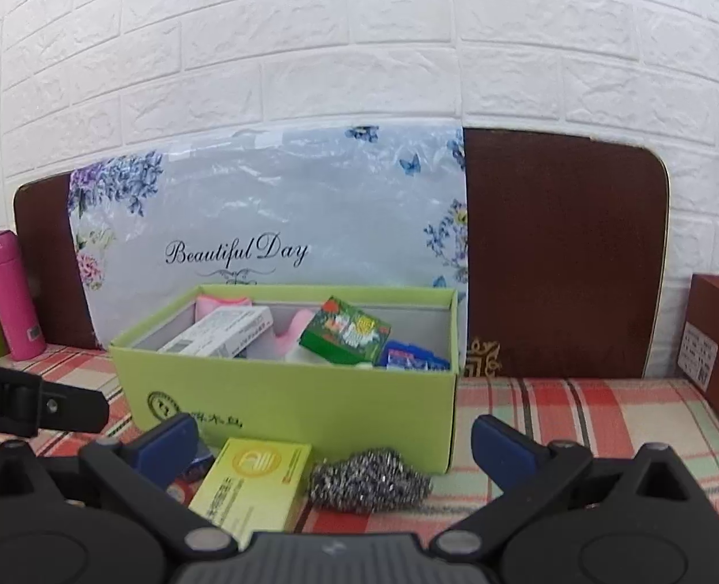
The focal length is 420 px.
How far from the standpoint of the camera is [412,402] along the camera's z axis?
0.878 ft

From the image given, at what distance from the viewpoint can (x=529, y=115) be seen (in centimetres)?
37.0

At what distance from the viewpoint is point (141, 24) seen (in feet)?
1.33

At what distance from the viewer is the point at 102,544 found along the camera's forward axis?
0.05 m

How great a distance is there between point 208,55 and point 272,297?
0.28m

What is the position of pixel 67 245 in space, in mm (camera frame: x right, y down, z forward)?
(-402, -69, 491)

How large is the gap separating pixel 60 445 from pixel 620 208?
0.58 m

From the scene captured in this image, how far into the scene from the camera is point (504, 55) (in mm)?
357

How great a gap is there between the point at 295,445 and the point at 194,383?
3.56 inches

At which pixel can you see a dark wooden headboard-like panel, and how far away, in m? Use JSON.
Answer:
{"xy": [563, 256], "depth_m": 0.380}

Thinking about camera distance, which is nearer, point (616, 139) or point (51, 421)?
point (51, 421)

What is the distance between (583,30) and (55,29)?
0.68 m

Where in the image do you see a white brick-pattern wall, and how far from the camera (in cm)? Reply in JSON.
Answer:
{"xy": [332, 55], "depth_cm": 38.7}

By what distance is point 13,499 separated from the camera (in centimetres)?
4.9

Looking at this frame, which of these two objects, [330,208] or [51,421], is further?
[330,208]

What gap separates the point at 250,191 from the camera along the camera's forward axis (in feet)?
1.38

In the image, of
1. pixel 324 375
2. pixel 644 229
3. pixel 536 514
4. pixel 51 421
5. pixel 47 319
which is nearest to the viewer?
pixel 536 514

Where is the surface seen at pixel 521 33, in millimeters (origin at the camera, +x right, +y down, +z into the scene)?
(163, -256, 346)

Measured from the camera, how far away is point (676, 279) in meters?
0.38
